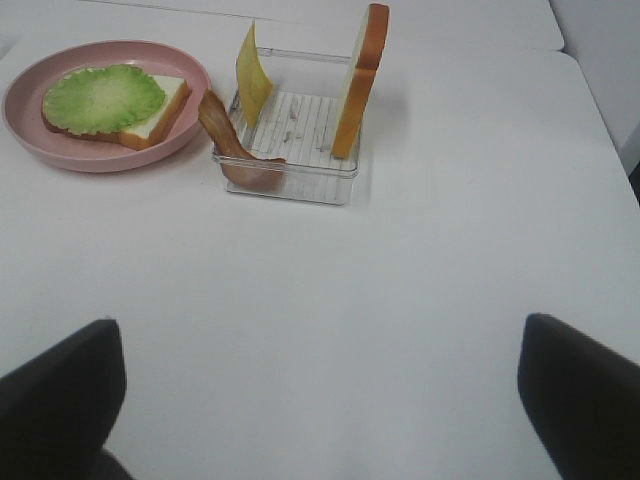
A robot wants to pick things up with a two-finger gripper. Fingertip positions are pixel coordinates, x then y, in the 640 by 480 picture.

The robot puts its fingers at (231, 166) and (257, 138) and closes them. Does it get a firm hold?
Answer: No

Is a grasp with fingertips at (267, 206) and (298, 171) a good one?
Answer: Yes

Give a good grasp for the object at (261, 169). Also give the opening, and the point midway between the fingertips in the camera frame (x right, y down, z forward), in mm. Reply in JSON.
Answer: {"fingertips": [[184, 116], [258, 139]], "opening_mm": 77, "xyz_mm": [-92, -87, 462]}

